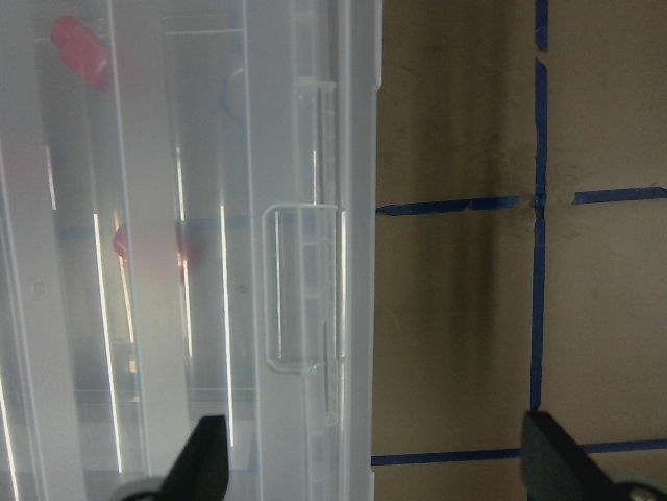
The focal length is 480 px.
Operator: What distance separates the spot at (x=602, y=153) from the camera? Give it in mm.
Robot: About 399 millimeters from the camera.
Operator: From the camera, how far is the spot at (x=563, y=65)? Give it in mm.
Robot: About 385 millimeters from the camera.
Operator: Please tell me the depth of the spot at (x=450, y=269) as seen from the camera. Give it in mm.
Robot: Approximately 421 millimeters.
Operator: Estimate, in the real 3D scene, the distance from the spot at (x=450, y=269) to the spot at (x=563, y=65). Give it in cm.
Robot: I'd say 18.8 centimeters.
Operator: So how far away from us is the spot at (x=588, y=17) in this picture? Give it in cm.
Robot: Close to 37.8 centimeters.
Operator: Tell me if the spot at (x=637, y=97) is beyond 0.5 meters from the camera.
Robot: no
